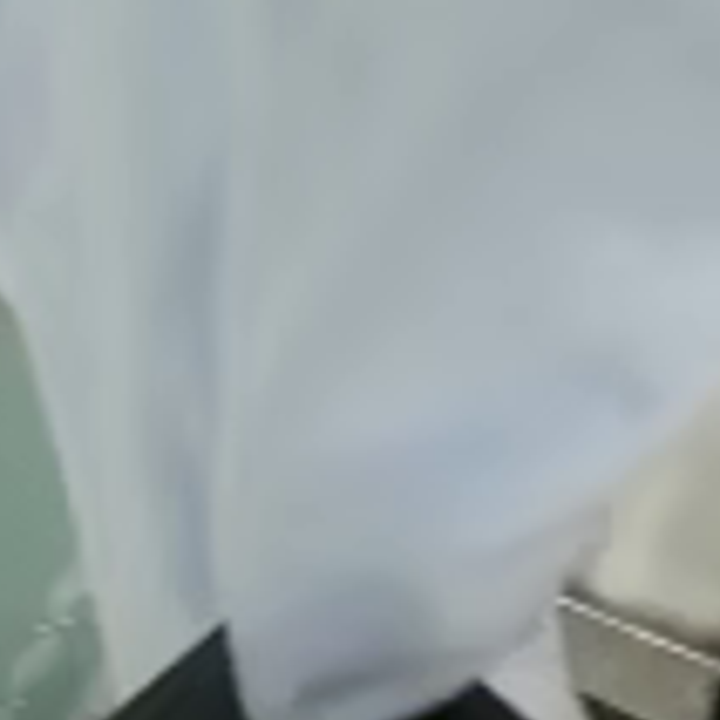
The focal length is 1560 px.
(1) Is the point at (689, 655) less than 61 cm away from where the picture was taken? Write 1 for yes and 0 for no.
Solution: 1
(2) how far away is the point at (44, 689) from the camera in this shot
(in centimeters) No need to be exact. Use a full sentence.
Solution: The range from the camera to the point at (44, 689) is 49 cm.
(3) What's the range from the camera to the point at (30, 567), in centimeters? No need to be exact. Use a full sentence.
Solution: The point at (30, 567) has a depth from the camera of 47 cm.
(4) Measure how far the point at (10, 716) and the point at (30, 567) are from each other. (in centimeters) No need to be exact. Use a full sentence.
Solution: The actual distance between the point at (10, 716) and the point at (30, 567) is close to 6 cm.
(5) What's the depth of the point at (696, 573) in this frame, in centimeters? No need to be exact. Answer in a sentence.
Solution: The camera's distance to the point at (696, 573) comes out to 48 cm.
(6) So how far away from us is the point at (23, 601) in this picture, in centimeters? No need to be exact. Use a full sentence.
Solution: In camera coordinates, the point at (23, 601) has a depth of 48 cm.
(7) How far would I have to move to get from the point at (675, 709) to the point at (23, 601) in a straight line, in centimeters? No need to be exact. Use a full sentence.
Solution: As the crow flies, the point at (675, 709) to the point at (23, 601) is 21 cm.
